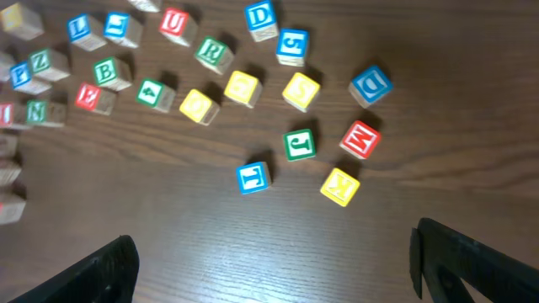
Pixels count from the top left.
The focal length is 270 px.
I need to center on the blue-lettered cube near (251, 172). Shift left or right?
Left, as far as I can tell.

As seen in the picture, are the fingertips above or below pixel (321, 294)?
The fingertips appear above pixel (321, 294) in the picture.

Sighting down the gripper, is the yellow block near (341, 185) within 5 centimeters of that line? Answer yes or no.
no

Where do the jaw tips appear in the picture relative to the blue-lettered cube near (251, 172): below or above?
The jaw tips appear below the blue-lettered cube near (251, 172) in the picture.

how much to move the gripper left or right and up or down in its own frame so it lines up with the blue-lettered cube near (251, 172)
It's 18 millimeters left and 75 millimeters down.

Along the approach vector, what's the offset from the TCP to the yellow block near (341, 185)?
About 170 millimeters along the axis.

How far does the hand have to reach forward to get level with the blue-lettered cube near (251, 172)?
About 189 millimeters along the axis.

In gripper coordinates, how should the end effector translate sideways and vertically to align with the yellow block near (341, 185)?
It's 76 millimeters right and 79 millimeters down.

